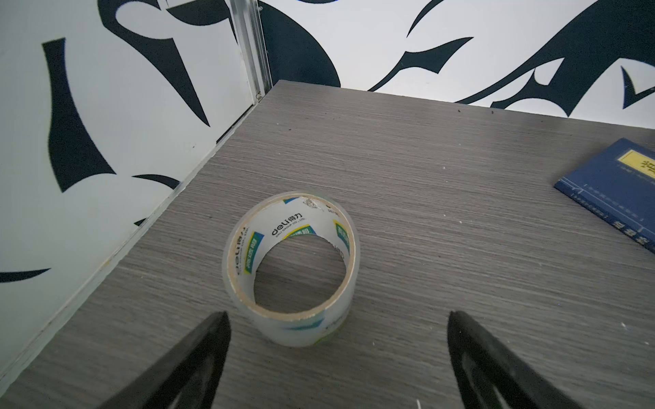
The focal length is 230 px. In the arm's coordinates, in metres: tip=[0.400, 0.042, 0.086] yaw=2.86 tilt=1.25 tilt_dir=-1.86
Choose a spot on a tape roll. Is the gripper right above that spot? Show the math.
Tape roll: pixel (294, 213)
Where the gripper would land: (332, 368)
Error right in the image ≈ -0.031 m
Error up in the image ≈ 0.092 m
Image right, in the arm's axes = (cos(yaw), sin(yaw)) = (cos(2.86), sin(2.86)) = (-0.961, 0.278)
Image up, in the arm's axes = (-sin(yaw), cos(yaw)) = (-0.278, -0.961)
Move = error right * image right + error up * image up = -0.031 * (-0.961, 0.278) + 0.092 * (-0.278, -0.961) = (0.004, -0.097) m
Goal = tip + move = (0.400, 0.042) + (0.004, -0.097) = (0.404, -0.055) m
Distance to move = sqrt(0.004^2 + (-0.097)^2) = 0.097 m
Lined up (within 0.02 m)? 0.097 >= 0.02, so no
